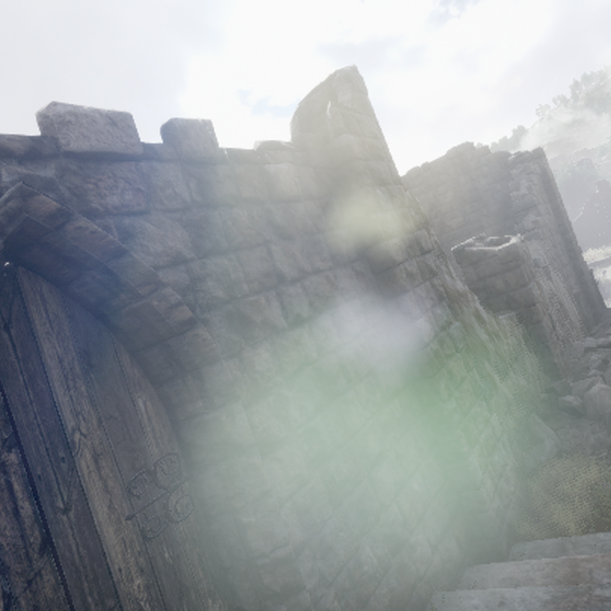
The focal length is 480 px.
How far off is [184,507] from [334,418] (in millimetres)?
1565

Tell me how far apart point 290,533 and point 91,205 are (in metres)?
2.87

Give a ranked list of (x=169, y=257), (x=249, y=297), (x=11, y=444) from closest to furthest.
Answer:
(x=11, y=444), (x=169, y=257), (x=249, y=297)

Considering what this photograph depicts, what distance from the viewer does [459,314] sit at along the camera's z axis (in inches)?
302

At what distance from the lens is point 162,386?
390cm

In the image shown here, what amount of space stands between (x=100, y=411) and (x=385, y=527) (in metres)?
2.95

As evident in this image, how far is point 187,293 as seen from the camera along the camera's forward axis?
12.8 feet

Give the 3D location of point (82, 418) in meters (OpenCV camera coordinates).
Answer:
(-1.41, 0.71, 3.44)

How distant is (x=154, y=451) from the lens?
3748 millimetres

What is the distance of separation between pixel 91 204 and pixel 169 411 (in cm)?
162

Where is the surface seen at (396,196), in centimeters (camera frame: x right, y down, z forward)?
(129, -154, 657)

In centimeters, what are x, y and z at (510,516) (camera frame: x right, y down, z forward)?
(272, 276, 627)

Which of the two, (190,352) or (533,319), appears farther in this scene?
(533,319)

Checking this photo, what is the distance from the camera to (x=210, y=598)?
3780mm

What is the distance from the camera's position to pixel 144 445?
146 inches

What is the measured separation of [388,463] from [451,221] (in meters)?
17.3

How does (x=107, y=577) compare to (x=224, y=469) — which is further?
(x=224, y=469)

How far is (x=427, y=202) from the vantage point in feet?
69.4

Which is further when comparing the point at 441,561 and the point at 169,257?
the point at 441,561

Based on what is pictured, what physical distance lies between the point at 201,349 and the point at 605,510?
5.68 meters

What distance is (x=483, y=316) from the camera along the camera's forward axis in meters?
8.46

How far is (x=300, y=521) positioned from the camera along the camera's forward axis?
164 inches

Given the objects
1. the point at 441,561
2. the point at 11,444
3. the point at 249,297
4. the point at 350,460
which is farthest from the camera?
the point at 441,561
